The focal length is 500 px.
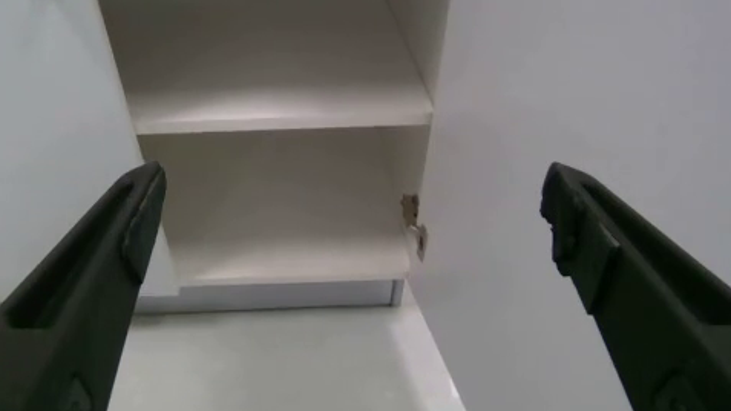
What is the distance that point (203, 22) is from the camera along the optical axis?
0.788m

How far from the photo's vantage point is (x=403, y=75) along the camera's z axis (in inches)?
26.31

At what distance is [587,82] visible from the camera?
0.351 m

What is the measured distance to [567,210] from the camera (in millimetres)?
118

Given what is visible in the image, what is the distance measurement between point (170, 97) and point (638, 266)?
61.4 cm

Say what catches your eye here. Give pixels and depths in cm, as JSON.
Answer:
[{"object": "open cupboard", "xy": [279, 97], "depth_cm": 62.1}]

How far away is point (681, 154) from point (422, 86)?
393mm

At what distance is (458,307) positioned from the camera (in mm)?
618

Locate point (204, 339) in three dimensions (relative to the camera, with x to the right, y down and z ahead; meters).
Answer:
(-0.264, 0.220, 0.811)

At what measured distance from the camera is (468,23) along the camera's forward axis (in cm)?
49.6

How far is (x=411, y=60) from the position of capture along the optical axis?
70.2 centimetres

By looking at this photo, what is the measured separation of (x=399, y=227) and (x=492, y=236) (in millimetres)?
324

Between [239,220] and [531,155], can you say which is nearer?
[531,155]

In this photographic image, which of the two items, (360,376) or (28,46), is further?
(360,376)

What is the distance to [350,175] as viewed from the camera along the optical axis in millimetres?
899

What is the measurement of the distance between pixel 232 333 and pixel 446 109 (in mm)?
510

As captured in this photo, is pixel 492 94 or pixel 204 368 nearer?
pixel 492 94

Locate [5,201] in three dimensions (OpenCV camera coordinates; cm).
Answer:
(-46.2, -0.4, 60.6)
